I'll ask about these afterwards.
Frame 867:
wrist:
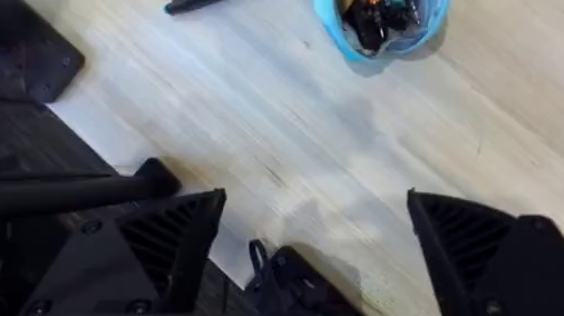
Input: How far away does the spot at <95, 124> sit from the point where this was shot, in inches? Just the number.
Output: 18.3
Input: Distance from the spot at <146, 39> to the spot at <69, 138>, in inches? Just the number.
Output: 40.3
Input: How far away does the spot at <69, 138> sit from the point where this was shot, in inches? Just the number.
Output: 52.6
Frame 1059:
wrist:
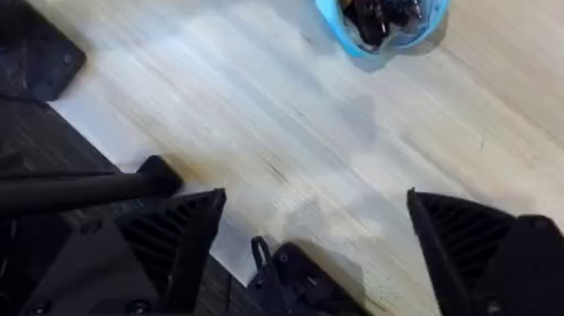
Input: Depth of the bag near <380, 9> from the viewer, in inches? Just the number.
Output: 14.6
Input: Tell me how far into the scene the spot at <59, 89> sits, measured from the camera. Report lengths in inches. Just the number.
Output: 18.3
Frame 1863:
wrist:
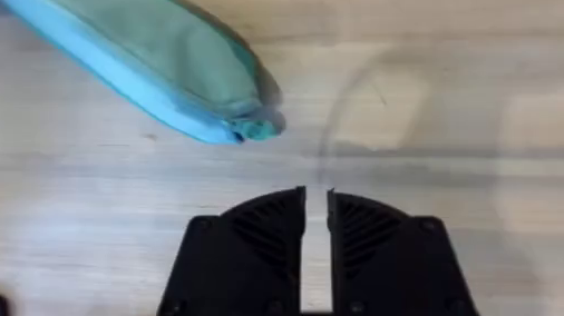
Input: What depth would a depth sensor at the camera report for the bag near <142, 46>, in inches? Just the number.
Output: 10.8
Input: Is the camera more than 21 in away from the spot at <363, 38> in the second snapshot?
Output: No
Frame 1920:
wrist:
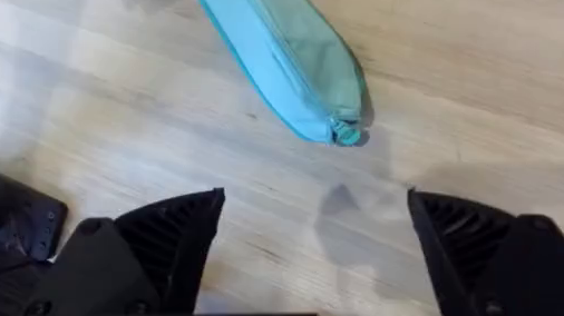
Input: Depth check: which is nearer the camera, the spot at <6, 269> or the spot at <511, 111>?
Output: spot at <511, 111>
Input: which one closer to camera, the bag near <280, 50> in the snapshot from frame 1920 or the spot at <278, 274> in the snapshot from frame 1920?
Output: bag near <280, 50> in the snapshot from frame 1920
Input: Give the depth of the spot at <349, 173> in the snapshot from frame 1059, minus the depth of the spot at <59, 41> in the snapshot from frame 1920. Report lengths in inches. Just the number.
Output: -3.2
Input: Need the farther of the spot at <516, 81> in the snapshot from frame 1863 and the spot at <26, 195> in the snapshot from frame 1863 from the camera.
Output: spot at <26, 195> in the snapshot from frame 1863
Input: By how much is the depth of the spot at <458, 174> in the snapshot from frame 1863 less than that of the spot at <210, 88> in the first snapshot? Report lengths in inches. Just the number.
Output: 5.0
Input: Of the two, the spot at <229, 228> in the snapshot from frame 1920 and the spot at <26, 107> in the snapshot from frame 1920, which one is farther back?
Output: spot at <26, 107> in the snapshot from frame 1920
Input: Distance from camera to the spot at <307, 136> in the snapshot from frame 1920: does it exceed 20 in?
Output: No
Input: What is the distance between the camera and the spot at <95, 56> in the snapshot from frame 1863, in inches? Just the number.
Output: 11.1
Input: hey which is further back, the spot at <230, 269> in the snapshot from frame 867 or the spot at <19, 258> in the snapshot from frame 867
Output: spot at <19, 258> in the snapshot from frame 867
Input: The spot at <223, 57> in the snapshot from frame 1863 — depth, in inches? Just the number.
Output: 11.7
